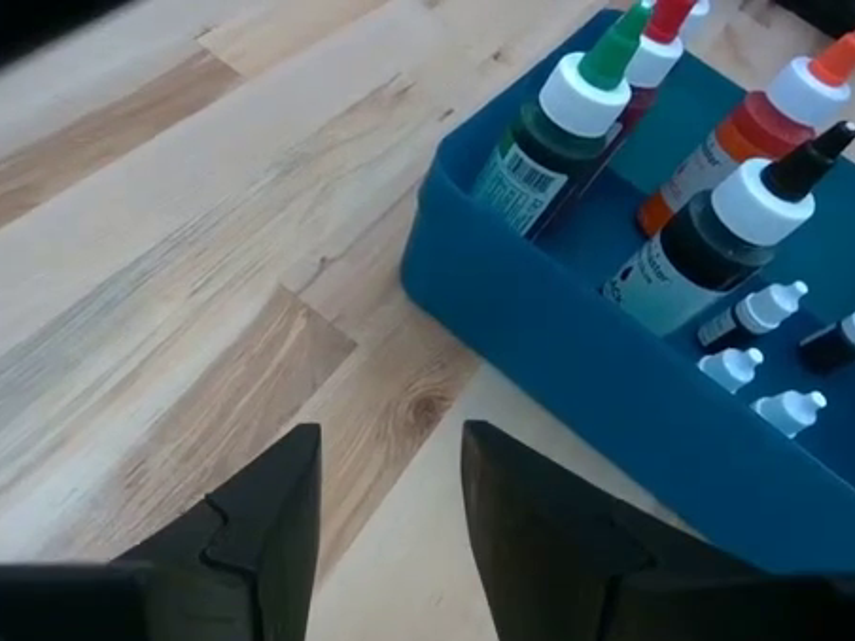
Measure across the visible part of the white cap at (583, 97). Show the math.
Real size ≈ 2.7 cm
Endpoints: (551, 76), (615, 119)
Size in pixels = √((615 − 551)² + (119 − 76)²) = 77 px
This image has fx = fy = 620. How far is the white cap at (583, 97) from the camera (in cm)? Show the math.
Depth = focal length × real size ÷ size in pixels = 620 × 2.7 ÷ 77 = 21.7 cm
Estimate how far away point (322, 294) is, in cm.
25.8
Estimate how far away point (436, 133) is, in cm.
33.2
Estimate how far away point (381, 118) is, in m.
0.33
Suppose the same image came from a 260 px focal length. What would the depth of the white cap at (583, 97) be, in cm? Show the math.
Depth = focal length × real size ÷ size in pixels = 260 × 2.7 ÷ 77 = 9.1 cm
